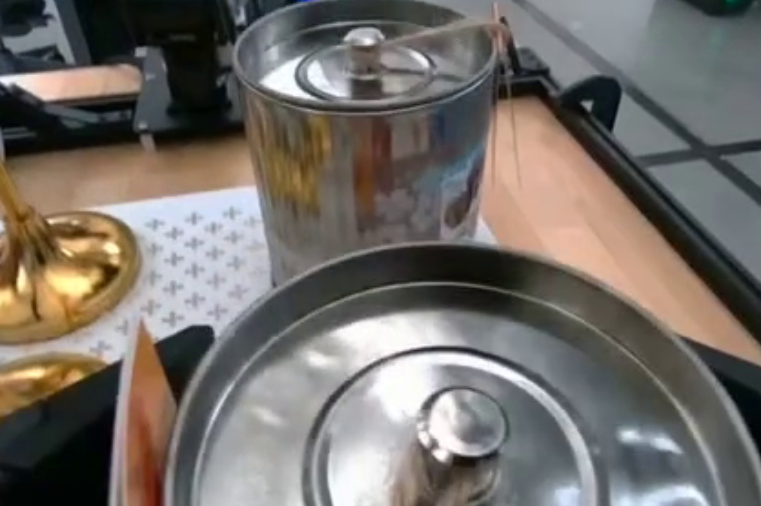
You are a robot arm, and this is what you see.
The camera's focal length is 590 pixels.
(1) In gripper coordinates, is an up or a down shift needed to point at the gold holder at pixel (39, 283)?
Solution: Down.
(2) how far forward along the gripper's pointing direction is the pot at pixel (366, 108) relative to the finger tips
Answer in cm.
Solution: 5.2 centimetres.
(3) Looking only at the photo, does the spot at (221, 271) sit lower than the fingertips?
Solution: No.
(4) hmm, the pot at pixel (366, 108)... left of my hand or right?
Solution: Left.
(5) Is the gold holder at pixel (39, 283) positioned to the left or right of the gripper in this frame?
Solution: Left.
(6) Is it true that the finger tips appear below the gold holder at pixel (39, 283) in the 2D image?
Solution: Yes.
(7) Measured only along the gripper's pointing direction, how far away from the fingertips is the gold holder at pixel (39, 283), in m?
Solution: 0.097 metres.
